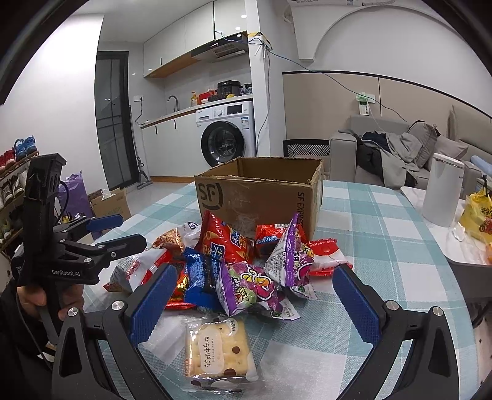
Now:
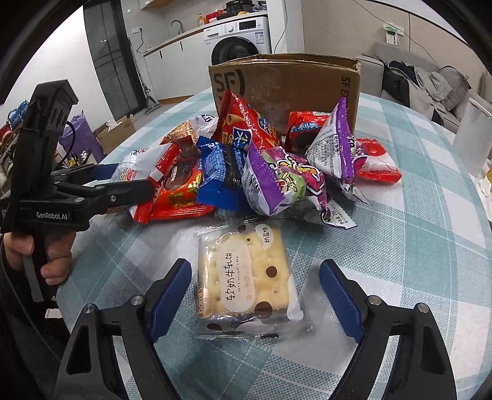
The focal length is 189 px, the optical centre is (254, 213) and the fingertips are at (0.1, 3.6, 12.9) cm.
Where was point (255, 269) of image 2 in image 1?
[225, 348]
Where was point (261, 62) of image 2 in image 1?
[235, 179]
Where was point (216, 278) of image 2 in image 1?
[197, 352]
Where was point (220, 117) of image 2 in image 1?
[202, 230]
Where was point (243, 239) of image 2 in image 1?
[217, 328]
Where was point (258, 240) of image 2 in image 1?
[228, 329]
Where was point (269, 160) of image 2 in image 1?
[234, 275]
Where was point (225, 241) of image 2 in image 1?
[204, 329]
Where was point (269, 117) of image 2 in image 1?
[242, 226]
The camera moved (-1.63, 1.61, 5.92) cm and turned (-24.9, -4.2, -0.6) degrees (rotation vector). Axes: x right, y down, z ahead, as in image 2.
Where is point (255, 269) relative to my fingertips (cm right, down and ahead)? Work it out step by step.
Same point in image 1: (225, 348)
Lens distortion: too large to triangulate
Depth ~ 11.2 cm
Right of the camera ~ 0.1 cm
Down from the camera ~ 3.5 cm
Offset = (right, down, depth) - fingertips = (0.1, 3.5, 11.2) - (0.1, 3.6, 12.9) = (0.0, -0.1, -1.7) cm
Between the fingers? yes
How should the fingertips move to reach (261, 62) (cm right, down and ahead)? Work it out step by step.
Same point in image 1: (235, 179)
Lens distortion: too large to triangulate
Depth ~ 16.8 cm
Right of the camera ~ 0.8 cm
Down from the camera ~ -17.6 cm
Offset = (right, down, depth) - fingertips = (0.8, -17.6, 16.8) - (0.1, 3.6, 12.9) = (0.7, -21.2, 3.9) cm
Between the fingers? no
